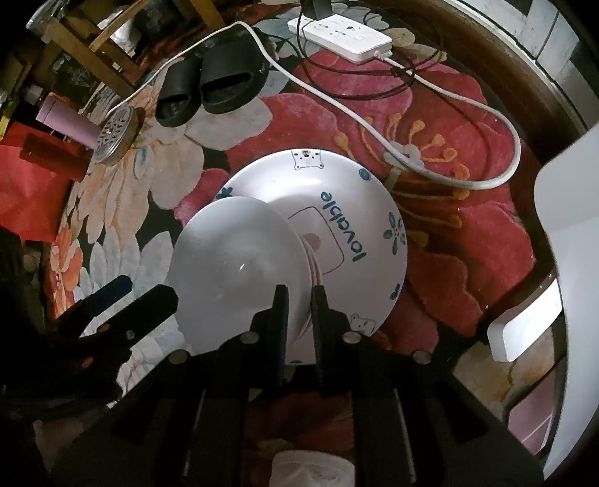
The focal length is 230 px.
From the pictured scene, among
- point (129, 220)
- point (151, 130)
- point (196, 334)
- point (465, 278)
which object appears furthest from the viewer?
point (151, 130)

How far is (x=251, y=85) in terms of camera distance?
27.5cm

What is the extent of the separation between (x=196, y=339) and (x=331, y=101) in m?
0.30

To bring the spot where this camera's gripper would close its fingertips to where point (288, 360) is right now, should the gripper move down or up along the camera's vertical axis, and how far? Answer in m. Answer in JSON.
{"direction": "down", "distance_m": 0.058}

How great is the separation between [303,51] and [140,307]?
408mm

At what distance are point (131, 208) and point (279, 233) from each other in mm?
323

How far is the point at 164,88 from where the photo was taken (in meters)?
0.29

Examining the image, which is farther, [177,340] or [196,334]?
[177,340]

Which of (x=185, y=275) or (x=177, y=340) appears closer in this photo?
(x=185, y=275)

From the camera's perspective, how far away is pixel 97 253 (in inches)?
12.72

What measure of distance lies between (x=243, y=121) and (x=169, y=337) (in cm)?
31.7

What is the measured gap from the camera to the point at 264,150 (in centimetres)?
27.0

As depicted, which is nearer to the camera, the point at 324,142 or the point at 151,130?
the point at 324,142

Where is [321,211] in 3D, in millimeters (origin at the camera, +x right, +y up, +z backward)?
(24, 25, -215)

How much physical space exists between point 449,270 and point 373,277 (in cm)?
9.6

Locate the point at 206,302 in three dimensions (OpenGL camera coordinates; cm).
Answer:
(-6.5, -4.6, -15.3)

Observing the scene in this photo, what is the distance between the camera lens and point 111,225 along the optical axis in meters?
0.32

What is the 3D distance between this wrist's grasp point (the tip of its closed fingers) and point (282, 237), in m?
0.04

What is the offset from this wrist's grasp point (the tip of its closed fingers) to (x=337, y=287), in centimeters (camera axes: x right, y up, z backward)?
(3.6, -0.7, -7.0)

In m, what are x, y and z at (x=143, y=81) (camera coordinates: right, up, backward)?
(-0.397, 0.411, -0.396)

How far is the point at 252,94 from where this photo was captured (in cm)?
28.6

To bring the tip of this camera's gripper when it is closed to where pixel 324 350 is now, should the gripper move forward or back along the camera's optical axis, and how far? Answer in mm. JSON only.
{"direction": "back", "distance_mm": 54}

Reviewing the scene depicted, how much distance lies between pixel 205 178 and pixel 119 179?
0.23 metres

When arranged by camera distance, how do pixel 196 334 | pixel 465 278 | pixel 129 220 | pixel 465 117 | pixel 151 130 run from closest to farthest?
pixel 196 334 → pixel 465 278 → pixel 465 117 → pixel 129 220 → pixel 151 130

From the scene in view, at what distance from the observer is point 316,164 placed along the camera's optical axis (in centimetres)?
20.5

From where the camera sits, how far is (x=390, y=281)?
6.59 inches

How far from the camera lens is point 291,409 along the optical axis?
20.6 centimetres
